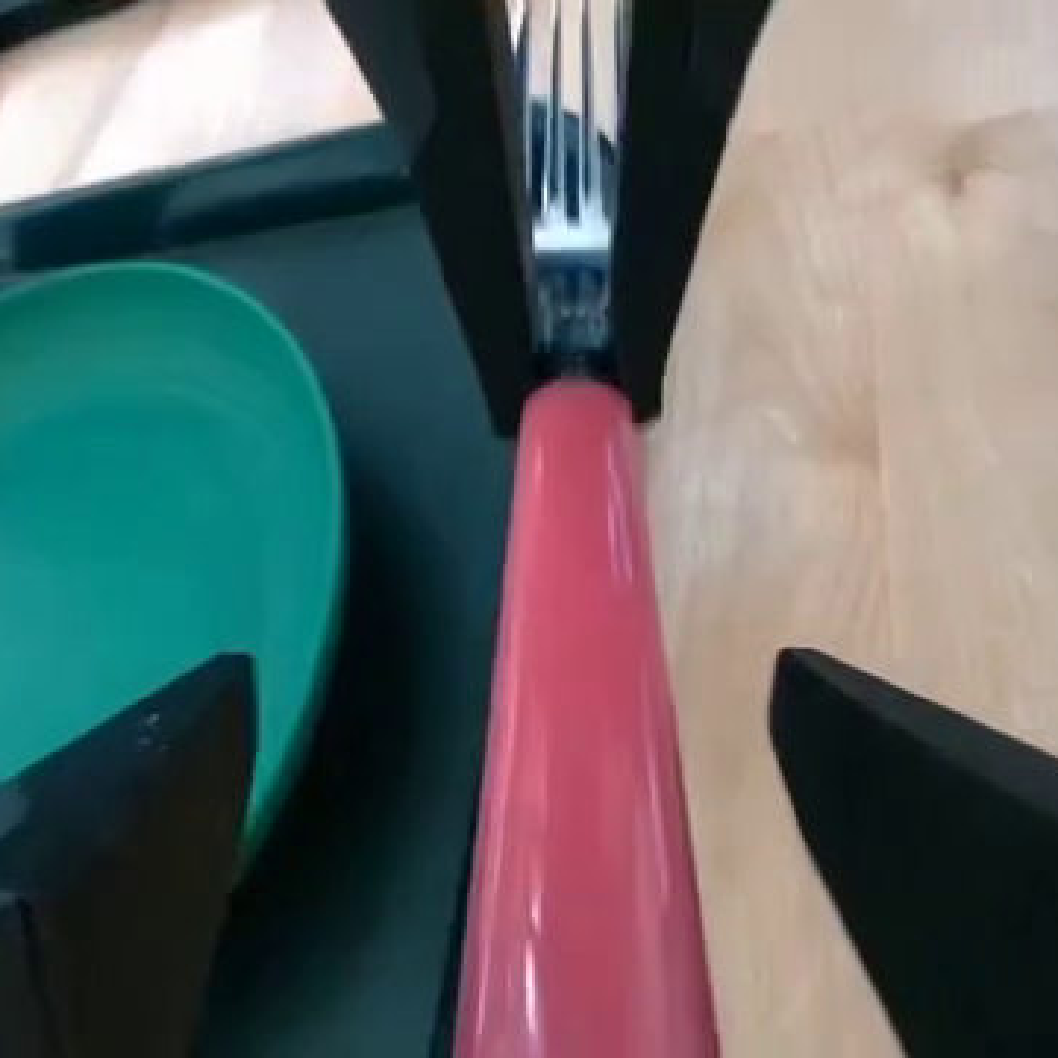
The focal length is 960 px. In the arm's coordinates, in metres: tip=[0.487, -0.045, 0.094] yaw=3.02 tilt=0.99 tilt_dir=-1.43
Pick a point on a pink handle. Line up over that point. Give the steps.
Pink handle: at (574, 733)
Going straight down, the gripper lands at: (664, 896)
Gap right in the picture ≈ 0.013 m (measured parallel to the ground, though from here the point appears left of the landing spot)
Gap up in the picture ≈ -0.016 m (measured parallel to the ground, though from here the point appears above the landing spot)
Picture right, in the arm's axes = (cos(yaw), sin(yaw)) = (cos(3.02), sin(3.02)) = (-0.993, 0.121)
Picture up, in the arm's axes = (-sin(yaw), cos(yaw)) = (-0.121, -0.993)
Move = gap right * picture right + gap up * picture up = 0.013 * (-0.993, 0.121) + (-0.016) * (-0.121, -0.993) = (-0.011, 0.017) m
Goal = tip + move = (0.487, -0.045) + (-0.011, 0.017) = (0.476, -0.028) m
Distance to move = sqrt((-0.011)^2 + 0.017^2) = 0.02025 m
Lined up to begin with (within 0.02 m)? 0.02025 >= 0.02, so no
